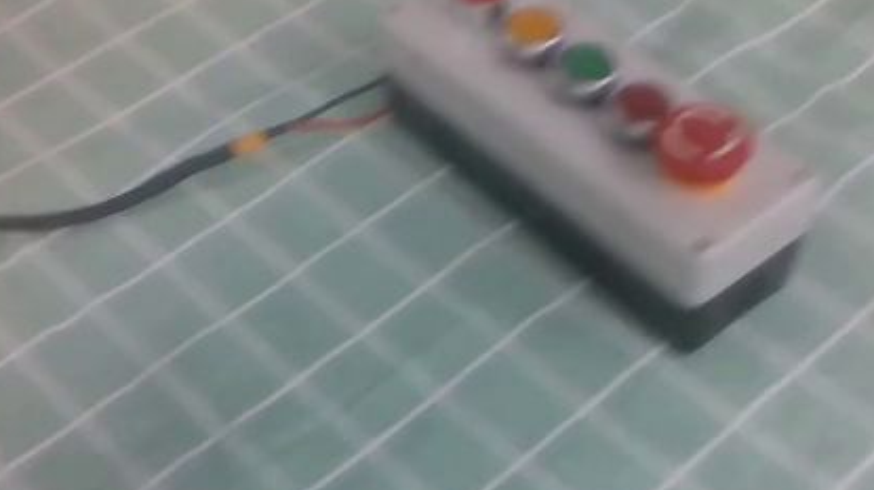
the big red mushroom button near (704, 139) - width ... 1.4 inches
the big red mushroom button near (704, 139) depth (from camera) ... 19.8 inches
